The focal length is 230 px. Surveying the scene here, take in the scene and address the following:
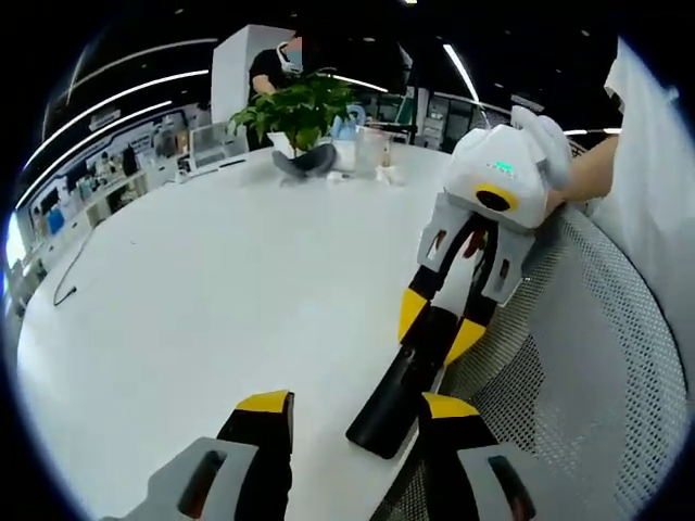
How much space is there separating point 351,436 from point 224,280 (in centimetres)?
22.8

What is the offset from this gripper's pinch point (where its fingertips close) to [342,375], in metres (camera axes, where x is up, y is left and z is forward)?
(-0.027, 0.012, 0.054)

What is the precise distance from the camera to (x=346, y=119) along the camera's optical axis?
0.512 metres

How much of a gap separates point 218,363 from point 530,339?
0.957 feet

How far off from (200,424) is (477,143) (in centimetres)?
27.8

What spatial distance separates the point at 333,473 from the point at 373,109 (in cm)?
570.7

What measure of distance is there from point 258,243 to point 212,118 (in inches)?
146.15

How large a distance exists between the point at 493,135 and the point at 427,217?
1.060 feet

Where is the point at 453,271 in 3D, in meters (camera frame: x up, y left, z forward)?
(0.013, -0.126, 0.294)

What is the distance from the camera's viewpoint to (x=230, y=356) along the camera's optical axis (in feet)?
0.582

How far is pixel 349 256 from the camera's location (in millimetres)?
302

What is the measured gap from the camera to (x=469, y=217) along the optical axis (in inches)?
6.28

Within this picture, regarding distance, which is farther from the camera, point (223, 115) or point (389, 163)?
point (223, 115)

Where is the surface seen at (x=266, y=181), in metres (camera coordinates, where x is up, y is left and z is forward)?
(0.270, 0.254, 0.545)

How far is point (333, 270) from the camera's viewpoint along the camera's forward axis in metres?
0.277

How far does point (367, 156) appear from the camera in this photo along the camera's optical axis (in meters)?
0.549

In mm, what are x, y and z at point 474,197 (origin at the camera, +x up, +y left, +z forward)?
(52, -70, 124)

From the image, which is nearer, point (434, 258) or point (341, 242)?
point (434, 258)

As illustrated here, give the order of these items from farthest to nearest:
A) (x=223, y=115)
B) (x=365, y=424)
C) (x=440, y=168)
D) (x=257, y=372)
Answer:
1. (x=223, y=115)
2. (x=440, y=168)
3. (x=257, y=372)
4. (x=365, y=424)

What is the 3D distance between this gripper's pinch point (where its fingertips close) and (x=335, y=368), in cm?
6.4

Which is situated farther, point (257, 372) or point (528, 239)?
point (257, 372)

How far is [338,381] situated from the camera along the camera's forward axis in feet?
0.568

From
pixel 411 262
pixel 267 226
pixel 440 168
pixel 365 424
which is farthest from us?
pixel 440 168

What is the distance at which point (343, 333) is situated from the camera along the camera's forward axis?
210 mm

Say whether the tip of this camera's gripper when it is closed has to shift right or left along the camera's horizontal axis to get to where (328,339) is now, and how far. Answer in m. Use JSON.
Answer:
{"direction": "left", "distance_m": 0.027}

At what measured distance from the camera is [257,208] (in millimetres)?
407

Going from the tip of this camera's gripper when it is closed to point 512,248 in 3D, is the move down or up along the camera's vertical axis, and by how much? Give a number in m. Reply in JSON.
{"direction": "up", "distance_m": 0.076}
